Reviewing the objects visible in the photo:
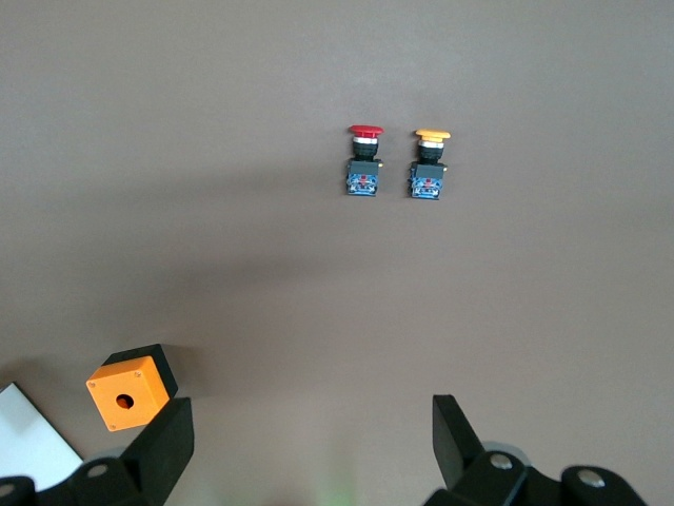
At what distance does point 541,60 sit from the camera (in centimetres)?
45.8

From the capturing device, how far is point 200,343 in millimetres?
550

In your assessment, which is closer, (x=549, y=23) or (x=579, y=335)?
(x=549, y=23)

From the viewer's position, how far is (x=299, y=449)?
2.007 ft

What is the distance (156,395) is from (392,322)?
0.32 meters

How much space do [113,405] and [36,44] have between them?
42.0cm

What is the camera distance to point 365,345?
56.1 centimetres

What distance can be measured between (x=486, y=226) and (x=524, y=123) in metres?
0.13

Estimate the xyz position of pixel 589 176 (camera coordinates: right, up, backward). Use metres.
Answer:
(0.310, 0.097, -0.501)

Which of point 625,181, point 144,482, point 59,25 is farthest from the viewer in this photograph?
point 625,181

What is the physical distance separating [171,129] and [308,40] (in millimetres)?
184

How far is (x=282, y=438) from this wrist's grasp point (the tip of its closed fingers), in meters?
0.49

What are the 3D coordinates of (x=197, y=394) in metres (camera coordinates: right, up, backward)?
(-0.201, -0.199, -0.575)

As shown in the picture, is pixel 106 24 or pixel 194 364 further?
pixel 194 364

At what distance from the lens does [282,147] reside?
0.48 metres

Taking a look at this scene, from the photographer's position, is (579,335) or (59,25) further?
(579,335)

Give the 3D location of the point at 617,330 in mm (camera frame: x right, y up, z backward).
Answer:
(393, -107, -570)

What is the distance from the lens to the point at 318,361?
566 mm

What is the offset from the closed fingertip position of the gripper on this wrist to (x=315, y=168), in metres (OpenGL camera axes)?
(-0.018, 0.163, -0.322)

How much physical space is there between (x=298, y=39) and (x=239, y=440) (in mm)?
544

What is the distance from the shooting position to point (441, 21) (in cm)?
44.1

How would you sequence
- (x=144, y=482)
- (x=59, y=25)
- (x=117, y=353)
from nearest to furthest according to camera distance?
(x=144, y=482)
(x=59, y=25)
(x=117, y=353)

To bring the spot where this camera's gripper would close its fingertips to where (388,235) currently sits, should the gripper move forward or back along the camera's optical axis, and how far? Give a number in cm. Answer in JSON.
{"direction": "forward", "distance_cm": 35.1}

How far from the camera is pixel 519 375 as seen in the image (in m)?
0.59

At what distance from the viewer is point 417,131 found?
0.47 meters

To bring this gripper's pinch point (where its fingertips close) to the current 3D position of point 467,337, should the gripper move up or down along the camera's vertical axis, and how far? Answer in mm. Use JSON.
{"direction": "down", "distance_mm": 56}

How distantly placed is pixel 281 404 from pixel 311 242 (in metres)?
0.24
